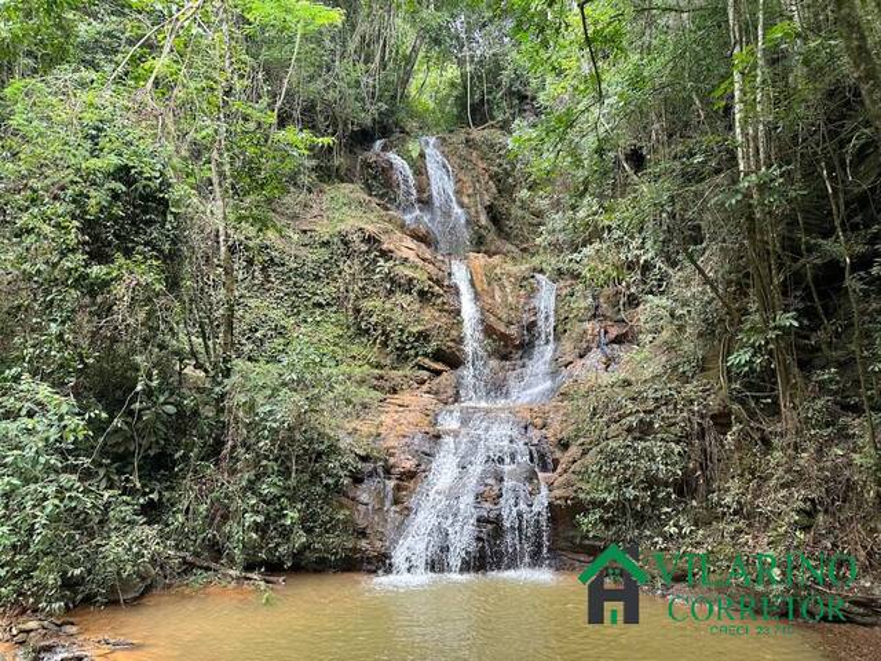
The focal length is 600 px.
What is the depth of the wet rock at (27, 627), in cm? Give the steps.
Edges: (12, 630), (42, 625)
Real size ≈ 25.1 cm
Size in the image = √((42 − 12)² + (630 − 625)²) = 30 px
Depth = focal length × real size ÷ size in the image = 600 × 25.1 ÷ 30 = 502.0 cm
